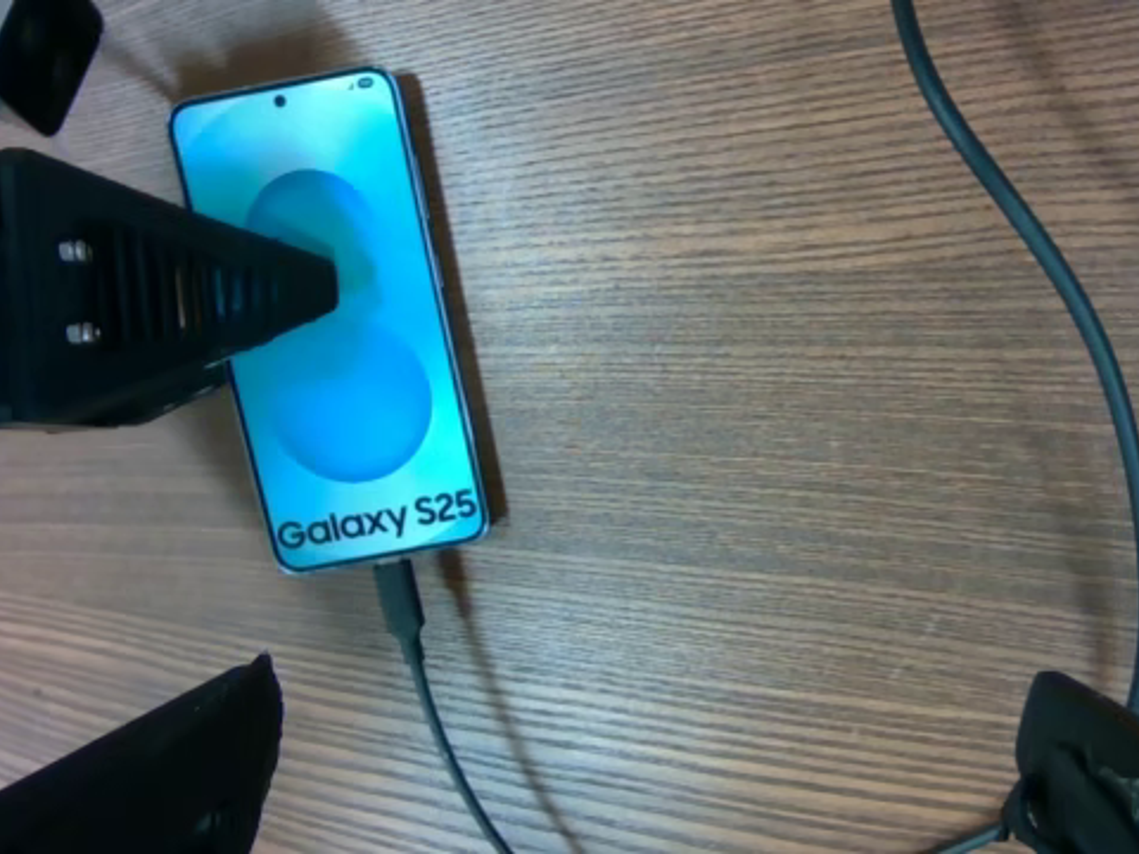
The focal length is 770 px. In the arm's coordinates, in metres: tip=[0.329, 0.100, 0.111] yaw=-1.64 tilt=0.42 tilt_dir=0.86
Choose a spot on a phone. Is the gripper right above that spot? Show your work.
Phone: at (295, 157)
Where the gripper would land: (805, 479)
Offset right in the image ≈ -0.153 m
Offset up in the image ≈ 0.089 m
Image right, in the arm's axes = (cos(yaw), sin(yaw)) = (cos(-1.64), sin(-1.64)) = (-0.069, -0.998)
Image up, in the arm's axes = (-sin(yaw), cos(yaw)) = (0.998, -0.069)
Move = offset right × image right + offset up × image up = -0.153 × (-0.069, -0.998) + 0.089 × (0.998, -0.069) = (0.099, 0.147) m
Target = tip + move = (0.329, 0.100) + (0.099, 0.147) = (0.428, 0.247) m
Distance to move = √(0.099² + 0.147²) = 0.177 m
Lined up (within 0.02 m)? 0.177 ≥ 0.02, so no
